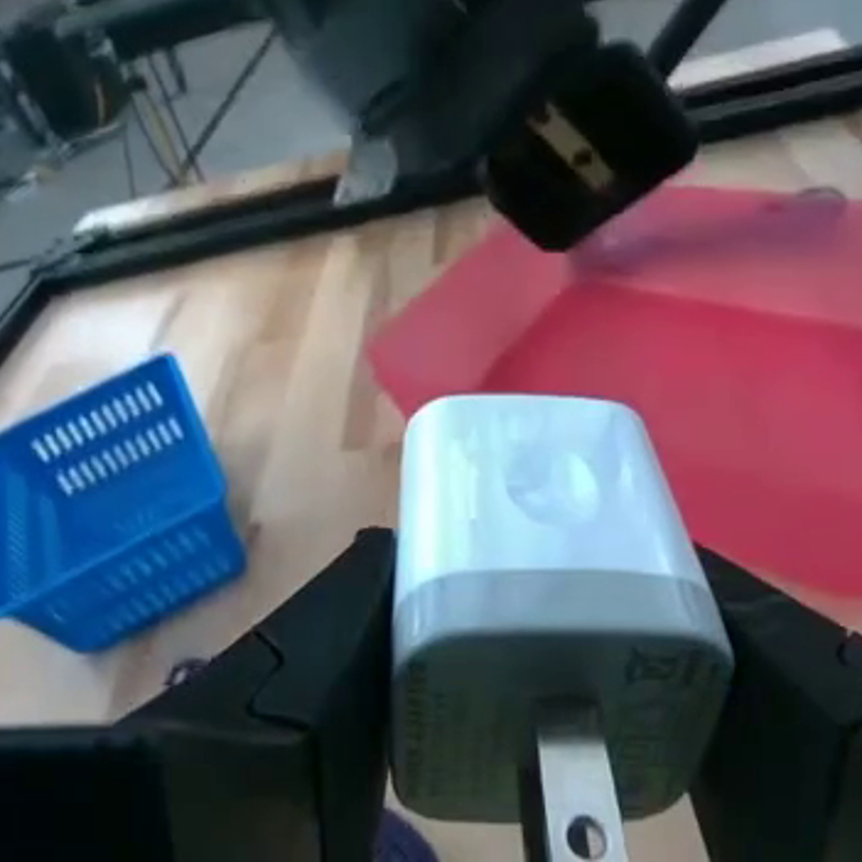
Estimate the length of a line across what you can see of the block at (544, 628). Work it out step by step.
Actual size ≈ 3.0 cm
Edges: (394, 628), (723, 628)
Apparent size = 723 − 394 = 329 px
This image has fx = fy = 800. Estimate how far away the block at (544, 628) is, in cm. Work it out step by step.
Distance from the camera = focal length × actual size ÷ apparent size = 800 × 3.0 ÷ 329 = 7.3 cm
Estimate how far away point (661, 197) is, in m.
0.460
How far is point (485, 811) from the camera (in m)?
0.085
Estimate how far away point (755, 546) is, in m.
0.313
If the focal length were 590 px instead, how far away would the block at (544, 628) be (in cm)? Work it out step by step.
Distance from the camera = focal length × actual size ÷ apparent size = 590 × 3.0 ÷ 329 = 5.4 cm
